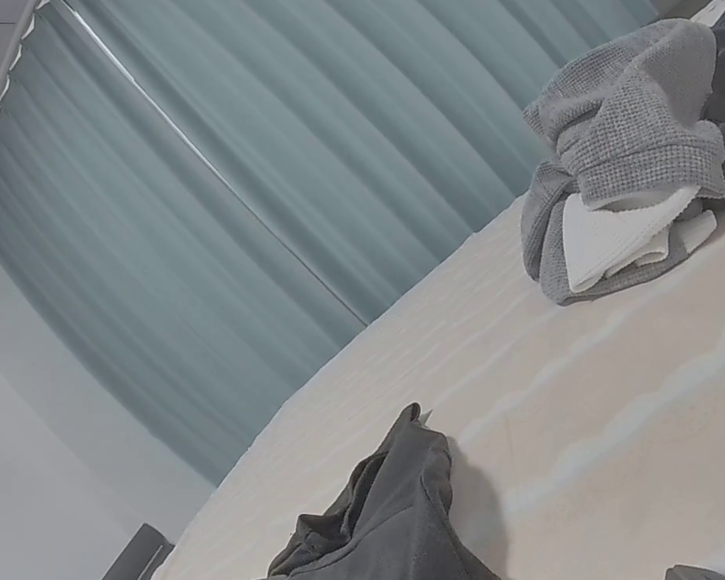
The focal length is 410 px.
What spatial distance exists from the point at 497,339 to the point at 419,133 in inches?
50.67

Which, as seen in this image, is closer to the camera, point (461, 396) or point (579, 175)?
point (579, 175)

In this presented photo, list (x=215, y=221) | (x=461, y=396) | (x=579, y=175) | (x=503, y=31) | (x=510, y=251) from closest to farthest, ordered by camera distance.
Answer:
1. (x=579, y=175)
2. (x=461, y=396)
3. (x=510, y=251)
4. (x=503, y=31)
5. (x=215, y=221)

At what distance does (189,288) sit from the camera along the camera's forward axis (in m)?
1.94

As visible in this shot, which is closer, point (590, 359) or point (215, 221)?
point (590, 359)

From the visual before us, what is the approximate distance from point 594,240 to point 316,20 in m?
1.59

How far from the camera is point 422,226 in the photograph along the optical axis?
1545 millimetres

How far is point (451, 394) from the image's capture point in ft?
0.99

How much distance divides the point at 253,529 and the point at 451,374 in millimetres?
349

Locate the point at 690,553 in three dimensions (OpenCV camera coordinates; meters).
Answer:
(0.085, 0.068, 0.069)

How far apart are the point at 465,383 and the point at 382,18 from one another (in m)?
1.50

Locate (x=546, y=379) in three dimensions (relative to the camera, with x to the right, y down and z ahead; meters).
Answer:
(0.102, 0.048, 0.207)

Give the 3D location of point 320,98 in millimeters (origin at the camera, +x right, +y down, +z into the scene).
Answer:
(-175, -708, 1520)

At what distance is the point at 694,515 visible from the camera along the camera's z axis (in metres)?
0.08

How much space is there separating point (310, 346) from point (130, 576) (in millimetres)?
1561

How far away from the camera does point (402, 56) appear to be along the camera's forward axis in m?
1.40

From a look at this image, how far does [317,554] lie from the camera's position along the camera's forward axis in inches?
9.36

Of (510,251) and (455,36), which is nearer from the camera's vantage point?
(510,251)

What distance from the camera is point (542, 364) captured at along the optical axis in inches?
8.80

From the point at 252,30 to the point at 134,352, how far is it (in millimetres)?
1664

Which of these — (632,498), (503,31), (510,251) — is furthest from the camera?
(503,31)

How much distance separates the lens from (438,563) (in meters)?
0.12

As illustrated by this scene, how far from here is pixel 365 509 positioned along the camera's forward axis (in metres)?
0.24
